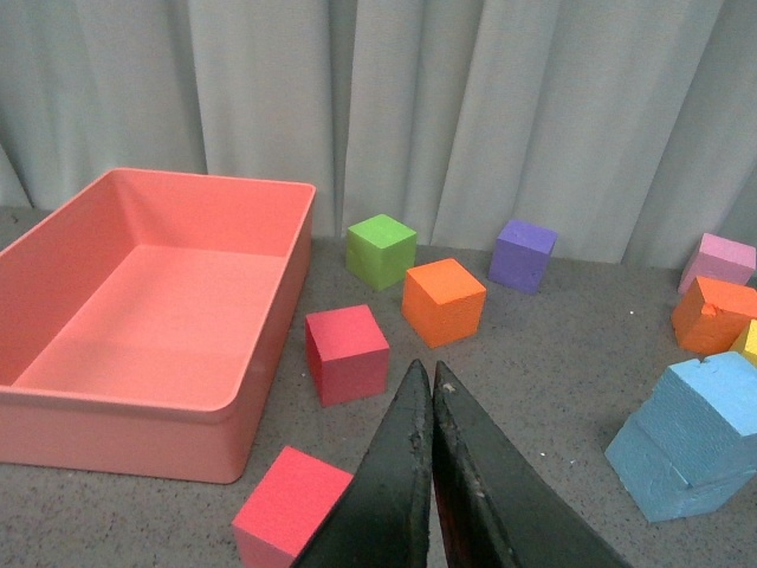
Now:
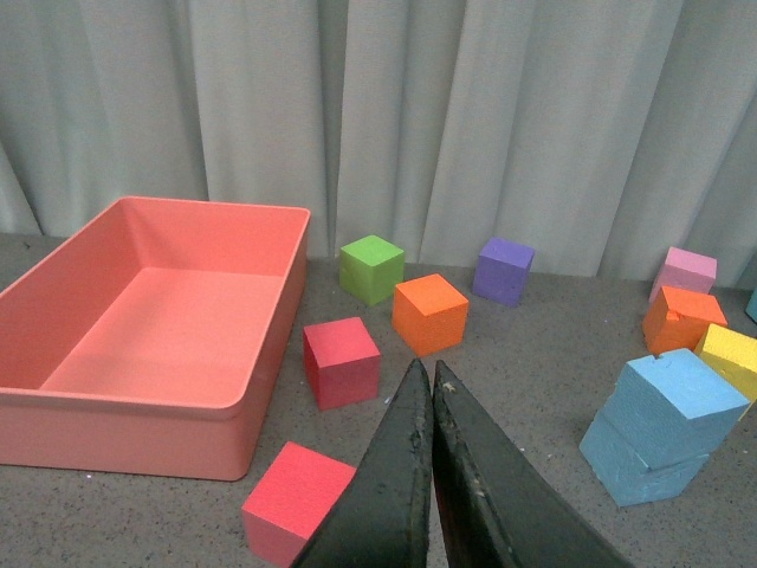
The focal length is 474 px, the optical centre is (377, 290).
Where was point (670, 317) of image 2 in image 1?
[705, 311]
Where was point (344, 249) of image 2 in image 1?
[352, 229]
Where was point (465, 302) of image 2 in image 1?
[482, 290]
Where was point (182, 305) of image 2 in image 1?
[178, 287]
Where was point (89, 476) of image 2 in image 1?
[70, 475]
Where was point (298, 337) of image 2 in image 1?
[301, 324]
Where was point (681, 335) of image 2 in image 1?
[717, 331]
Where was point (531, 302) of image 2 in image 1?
[551, 290]
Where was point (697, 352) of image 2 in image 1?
[736, 350]
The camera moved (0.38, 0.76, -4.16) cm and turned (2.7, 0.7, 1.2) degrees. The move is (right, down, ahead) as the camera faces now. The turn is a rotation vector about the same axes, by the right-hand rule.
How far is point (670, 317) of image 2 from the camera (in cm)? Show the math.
In image 1: (705, 311)
Lens distortion: small
With the camera's turn undone = (705, 311) rotated by (-2.7, -0.7, -1.2) degrees = (698, 326)
Disparity in x = 698 - 670 = 28 px
Pixels from centre = 698 - 377 = 321 px
Depth = (focal length · move right - pixels from centre · move ahead) / disparity = (474 · 0.38 - 321 · (-4.16)) / 28 = (180.12 - (-1335.36)) / 28 = 1515.48 / 28 = 54.1 cm
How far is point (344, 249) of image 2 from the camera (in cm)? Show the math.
In image 1: (352, 229)
Lens distortion: small
With the camera's turn undone = (352, 229) rotated by (-2.7, -0.7, -1.2) degrees = (345, 252)
Disparity in y = 252 - 249 = 3 px, too small to triangulate
Depth by eye ≈ 60.3 cm
